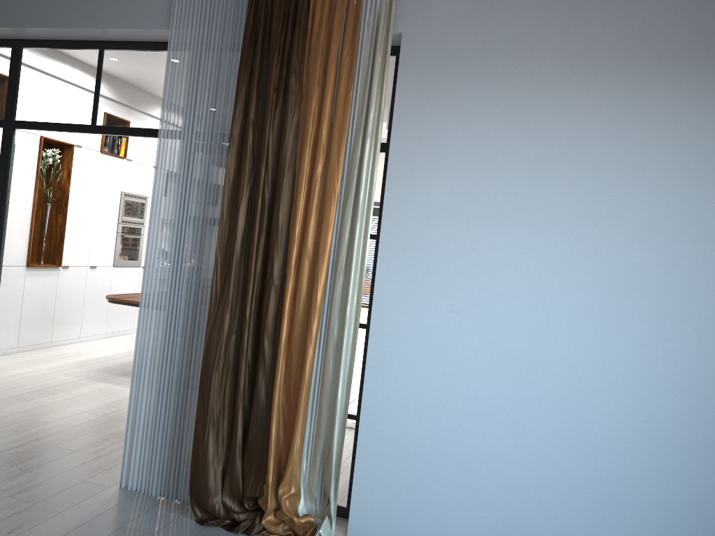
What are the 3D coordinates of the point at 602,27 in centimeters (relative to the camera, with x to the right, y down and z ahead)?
(120, -110, 302)

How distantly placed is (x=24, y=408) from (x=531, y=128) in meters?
4.33

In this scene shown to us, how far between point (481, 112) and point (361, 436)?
1811 mm

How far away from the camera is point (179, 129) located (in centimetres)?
358

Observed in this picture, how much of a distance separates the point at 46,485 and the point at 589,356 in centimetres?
306

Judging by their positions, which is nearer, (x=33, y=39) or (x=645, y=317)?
(x=645, y=317)

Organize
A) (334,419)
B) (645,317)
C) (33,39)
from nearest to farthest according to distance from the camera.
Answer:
(645,317) → (334,419) → (33,39)

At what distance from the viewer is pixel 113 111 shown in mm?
4010

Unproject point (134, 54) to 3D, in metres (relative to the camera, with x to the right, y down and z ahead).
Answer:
(-1.43, -1.27, 3.98)

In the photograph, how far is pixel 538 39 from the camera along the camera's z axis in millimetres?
3101

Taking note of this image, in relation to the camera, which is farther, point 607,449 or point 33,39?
point 33,39

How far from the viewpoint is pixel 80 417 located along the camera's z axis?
189 inches

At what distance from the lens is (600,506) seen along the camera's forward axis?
2971 mm

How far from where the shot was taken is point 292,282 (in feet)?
10.9

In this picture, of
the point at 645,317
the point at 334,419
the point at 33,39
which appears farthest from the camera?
the point at 33,39

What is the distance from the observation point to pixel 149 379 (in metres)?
3.58

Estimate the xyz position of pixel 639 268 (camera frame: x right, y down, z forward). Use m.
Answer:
(1.34, 0.08, 2.95)

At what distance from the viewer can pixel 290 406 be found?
130 inches

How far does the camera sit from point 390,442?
3.25 meters

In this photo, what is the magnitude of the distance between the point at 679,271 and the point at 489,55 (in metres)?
1.40

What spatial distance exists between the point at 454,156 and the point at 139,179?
21.0 ft

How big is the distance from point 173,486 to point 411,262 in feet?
6.14

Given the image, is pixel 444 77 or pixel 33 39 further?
pixel 33 39
